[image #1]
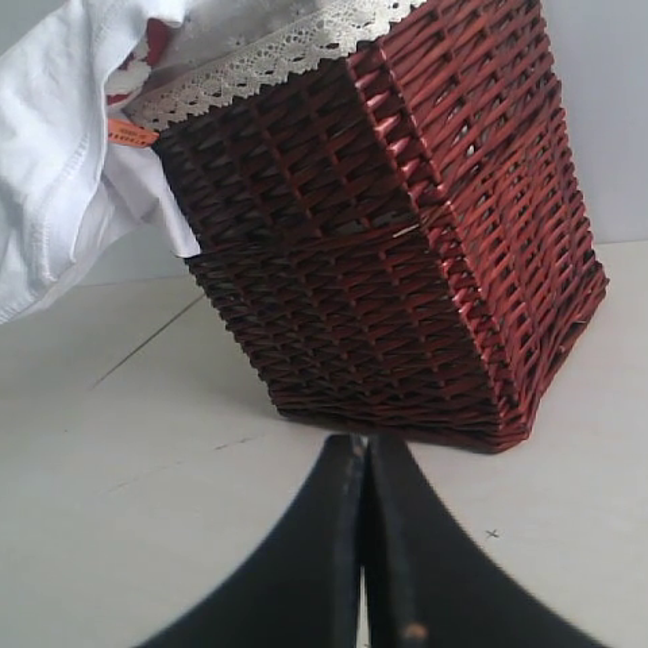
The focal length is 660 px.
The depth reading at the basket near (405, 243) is 436 millimetres.
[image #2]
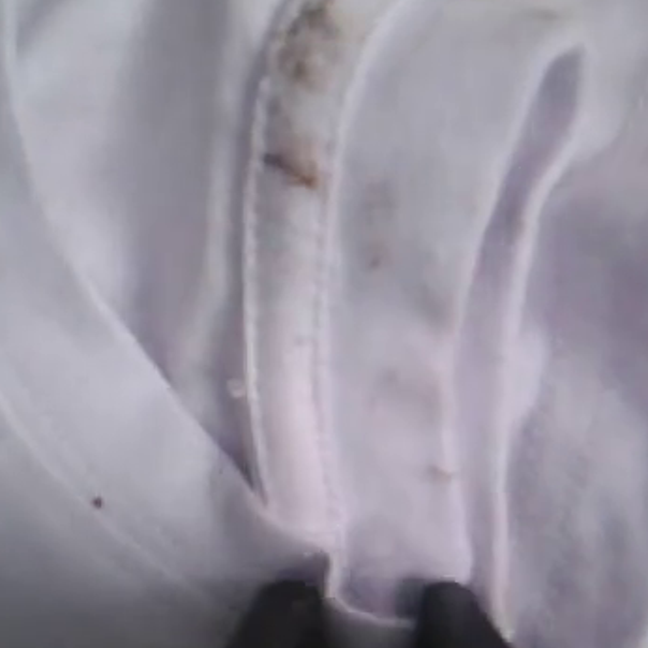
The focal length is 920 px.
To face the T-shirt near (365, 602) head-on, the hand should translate 1 millimetre to the right and 12 millimetres up.
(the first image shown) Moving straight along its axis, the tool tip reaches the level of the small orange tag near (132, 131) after 394 millimetres.
